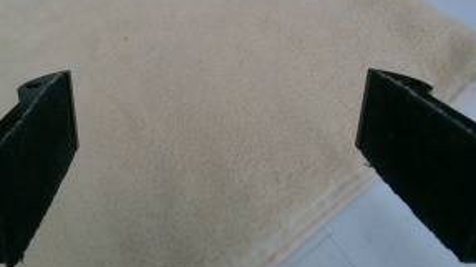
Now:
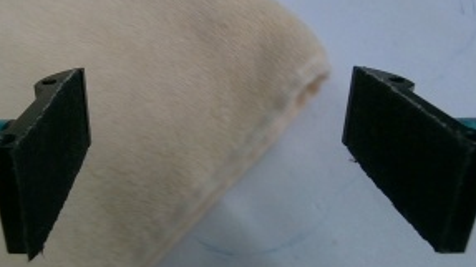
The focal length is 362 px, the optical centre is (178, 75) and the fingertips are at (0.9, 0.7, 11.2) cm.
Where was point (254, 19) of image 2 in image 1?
[445, 27]
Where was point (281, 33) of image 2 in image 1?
[466, 38]
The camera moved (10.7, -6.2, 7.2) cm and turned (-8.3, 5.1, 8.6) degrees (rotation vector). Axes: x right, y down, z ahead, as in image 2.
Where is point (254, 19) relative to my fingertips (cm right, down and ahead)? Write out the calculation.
Match in image 1: (445, 27)
Lens distortion: small
Without the rotation = (445, 27) rotated by (8.3, -5.1, -8.6) degrees = (393, -60)
Shift in x = 393 - 254 = 139 px
Pixels from centre = 393 - 178 = 215 px
Depth = (focal length × move right - pixels from centre × move ahead) / shift = (362 × 10.7 - 215 × 7.2) / 139 = (3873.4 - 1548) / 139 = 2325.4 / 139 = 16.7 cm
Right of the camera = (x - centre x) × depth / focal length = (254 - 178) × 16.7 / 362 = 3.5 cm
Down from the camera = (y - centre y) × depth / focal length = (19 - 75) × 16.7 / 362 = -2.6 cm
Offset = (right, down, depth) - fingertips = (3.5, -2.6, 16.7) - (0.9, 0.7, 11.2) = (2.6, -3.3, 5.5) cm
Would the fingertips close on that exact spot? no
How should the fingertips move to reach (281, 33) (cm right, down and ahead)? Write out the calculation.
Match in image 1: (466, 38)
Lens distortion: small
Without the rotation = (466, 38) rotated by (8.3, -5.1, -8.6) degrees = (413, -51)
Shift in x = 413 - 281 = 132 px
Pixels from centre = 413 - 178 = 235 px
Depth = (focal length × move right - pixels from centre × move ahead) / shift = (362 × 10.7 - 235 × 7.2) / 132 = (3873.4 - 1692) / 132 = 2181.4 / 132 = 16.5 cm
Right of the camera = (x - centre x) × depth / focal length = (281 - 178) × 16.5 / 362 = 4.7 cm
Down from the camera = (y - centre y) × depth / focal length = (33 - 75) × 16.5 / 362 = -1.9 cm
Offset = (right, down, depth) - fingertips = (4.7, -1.9, 16.5) - (0.9, 0.7, 11.2) = (3.8, -2.6, 5.3) cm
Would the fingertips close on that exact spot? no
